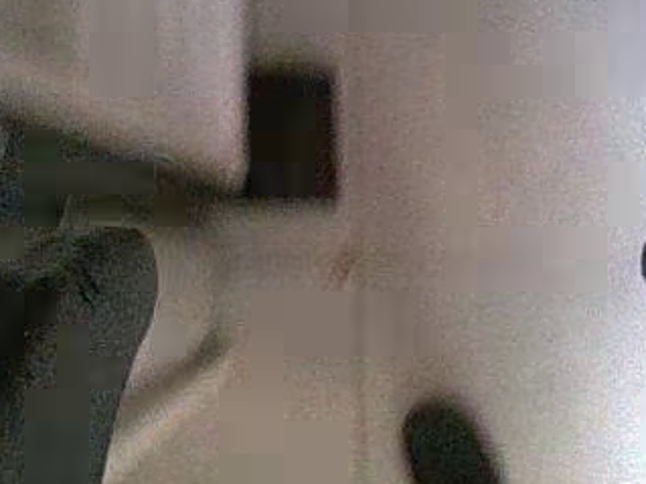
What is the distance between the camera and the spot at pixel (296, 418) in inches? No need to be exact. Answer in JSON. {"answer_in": 27}
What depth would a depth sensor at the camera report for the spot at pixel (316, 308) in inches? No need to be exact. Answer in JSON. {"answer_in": 27}
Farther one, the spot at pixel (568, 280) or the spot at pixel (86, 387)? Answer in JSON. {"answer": "spot at pixel (568, 280)"}
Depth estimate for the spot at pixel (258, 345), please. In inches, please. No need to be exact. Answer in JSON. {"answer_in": 27}
